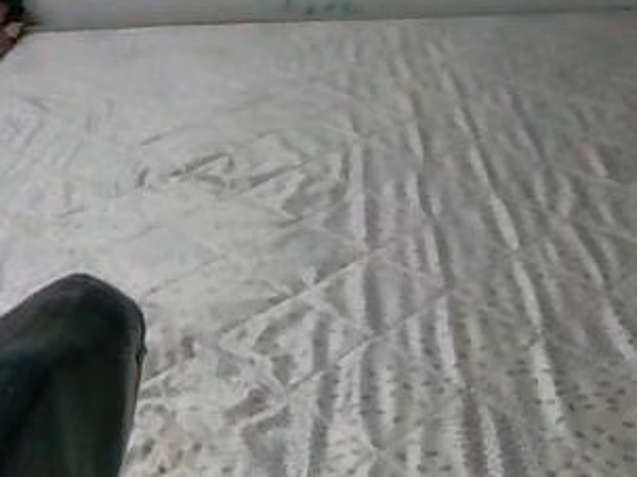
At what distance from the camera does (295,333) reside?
715mm

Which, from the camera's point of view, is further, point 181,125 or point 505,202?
point 181,125

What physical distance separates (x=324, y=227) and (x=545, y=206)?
0.744 feet

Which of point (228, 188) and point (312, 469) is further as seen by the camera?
point (228, 188)

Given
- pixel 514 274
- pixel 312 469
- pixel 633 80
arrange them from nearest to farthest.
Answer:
pixel 312 469, pixel 514 274, pixel 633 80

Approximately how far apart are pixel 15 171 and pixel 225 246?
0.322 meters

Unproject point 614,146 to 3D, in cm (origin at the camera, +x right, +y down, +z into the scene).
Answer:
(34.0, -10.5, 97.9)

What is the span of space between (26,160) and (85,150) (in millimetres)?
68

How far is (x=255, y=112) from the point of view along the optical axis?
111.2 centimetres

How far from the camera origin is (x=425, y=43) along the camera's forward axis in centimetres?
129.3

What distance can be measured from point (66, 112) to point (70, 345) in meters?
1.120

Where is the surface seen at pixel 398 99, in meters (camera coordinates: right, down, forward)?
(0.104, -0.178, 1.122)

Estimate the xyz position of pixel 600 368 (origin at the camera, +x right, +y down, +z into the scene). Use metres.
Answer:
(0.219, 0.102, 0.655)

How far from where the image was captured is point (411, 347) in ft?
2.264

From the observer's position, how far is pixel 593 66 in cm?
118.8

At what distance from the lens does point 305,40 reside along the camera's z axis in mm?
1329

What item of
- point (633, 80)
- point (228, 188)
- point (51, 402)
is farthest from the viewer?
point (633, 80)

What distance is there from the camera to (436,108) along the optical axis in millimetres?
1090

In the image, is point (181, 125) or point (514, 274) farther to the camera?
point (181, 125)

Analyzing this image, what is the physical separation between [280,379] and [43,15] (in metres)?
1.010

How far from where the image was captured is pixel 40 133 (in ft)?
3.578

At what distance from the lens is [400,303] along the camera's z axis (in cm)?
74.2

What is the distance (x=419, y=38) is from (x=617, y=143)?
42.5cm
